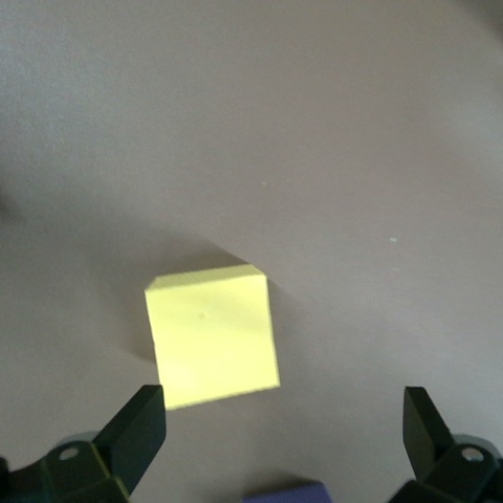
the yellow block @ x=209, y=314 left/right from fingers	left 41 mm
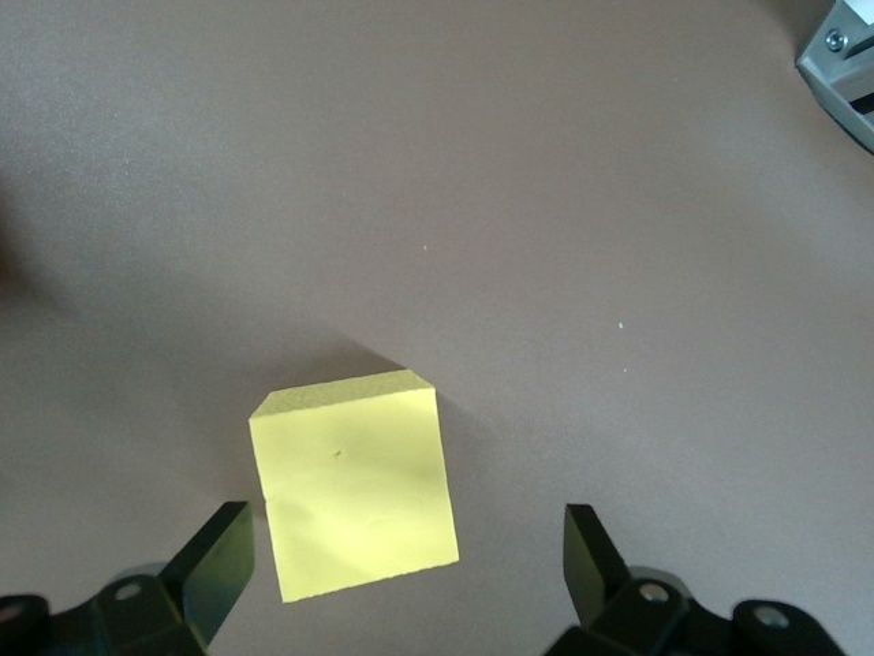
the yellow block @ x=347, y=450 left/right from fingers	left 20 mm
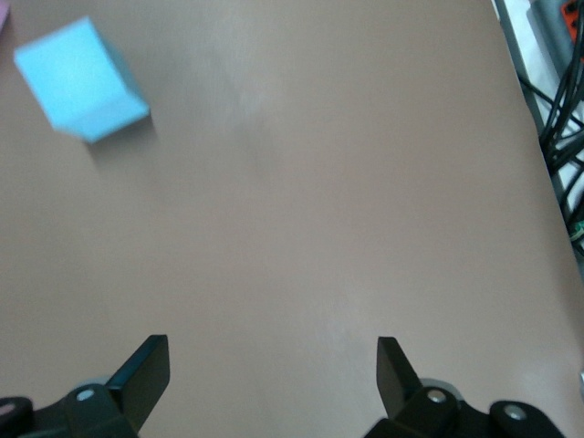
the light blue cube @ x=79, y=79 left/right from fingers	left 151 mm
